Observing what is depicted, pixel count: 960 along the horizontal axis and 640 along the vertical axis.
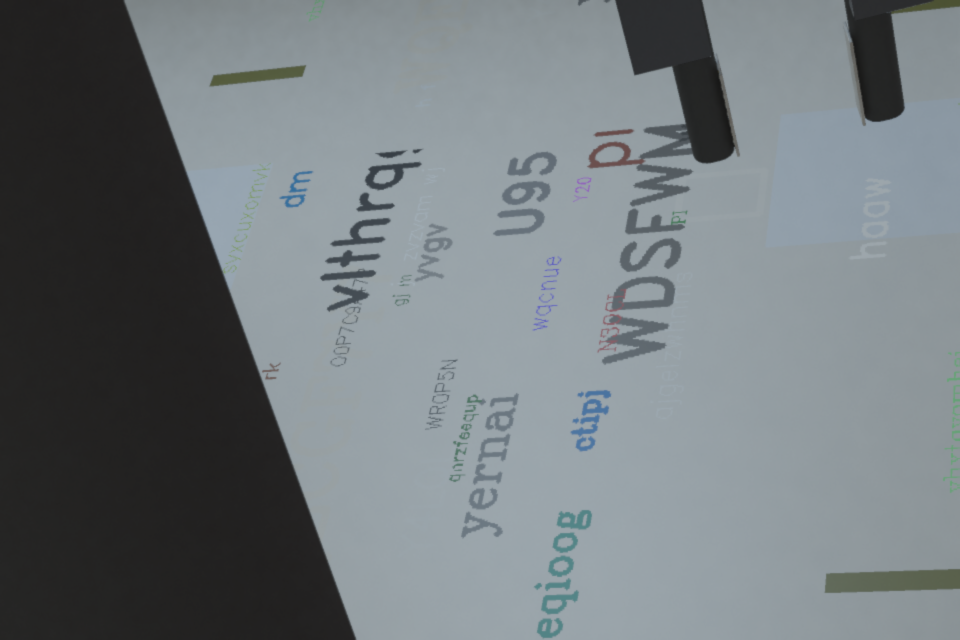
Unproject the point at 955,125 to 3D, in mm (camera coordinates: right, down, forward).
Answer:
(195, -80, 948)

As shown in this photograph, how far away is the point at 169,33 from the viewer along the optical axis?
1.150m

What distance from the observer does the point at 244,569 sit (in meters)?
0.238

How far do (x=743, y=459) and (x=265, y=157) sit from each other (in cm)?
31.1

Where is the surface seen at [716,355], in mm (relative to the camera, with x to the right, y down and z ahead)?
(91, 14, 892)

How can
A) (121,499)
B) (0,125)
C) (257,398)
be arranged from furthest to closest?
(257,398), (121,499), (0,125)

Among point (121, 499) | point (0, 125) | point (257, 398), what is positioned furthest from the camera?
point (257, 398)

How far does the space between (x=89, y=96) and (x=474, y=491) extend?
26.43 inches

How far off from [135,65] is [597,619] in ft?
2.012

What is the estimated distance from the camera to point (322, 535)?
0.880 metres

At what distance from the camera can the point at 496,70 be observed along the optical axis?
1057 millimetres

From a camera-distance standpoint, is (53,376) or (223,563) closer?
(53,376)

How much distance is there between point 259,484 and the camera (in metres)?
0.243

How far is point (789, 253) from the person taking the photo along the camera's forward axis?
3.021 feet

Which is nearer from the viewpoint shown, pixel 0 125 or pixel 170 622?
pixel 0 125

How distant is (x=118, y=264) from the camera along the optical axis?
21.6 centimetres

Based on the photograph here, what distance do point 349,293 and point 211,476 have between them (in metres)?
0.744

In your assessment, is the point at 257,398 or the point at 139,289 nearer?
the point at 139,289

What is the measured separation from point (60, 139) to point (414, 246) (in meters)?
0.779

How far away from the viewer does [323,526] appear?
884 mm

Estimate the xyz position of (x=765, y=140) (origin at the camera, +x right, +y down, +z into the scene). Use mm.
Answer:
(120, -76, 973)

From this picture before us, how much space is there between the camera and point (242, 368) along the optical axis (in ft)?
0.791
